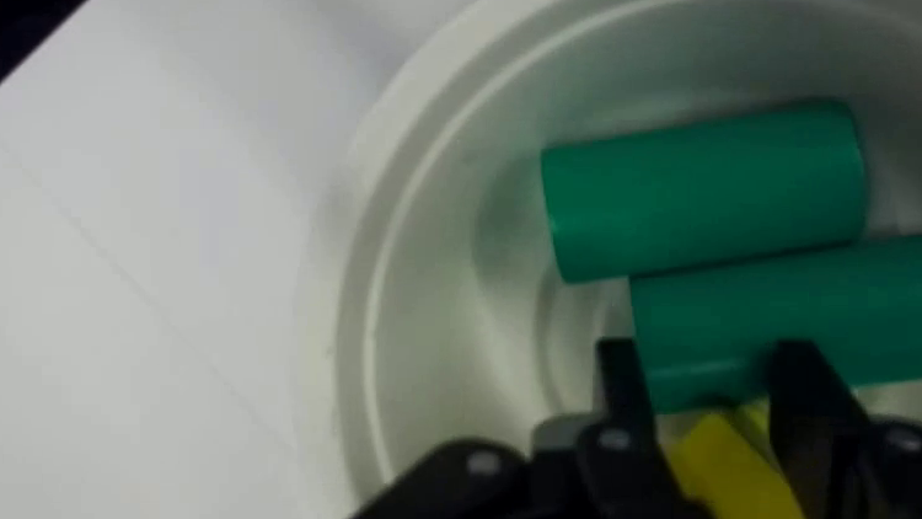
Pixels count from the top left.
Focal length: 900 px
Input: If this photo were flipped top-to-bottom, on which side of centre would the green block near column 738, row 187 be: right or left?
Output: right
Input: To push the white bowl near column 744, row 9 off the farther of the photo's left and right edges, which side of it do I poke, left or right?
Output: right
Input: Suppose the image is mirrored across its horizontal midline. Is the green block near column 738, row 187 then left or right of centre?
Output: right
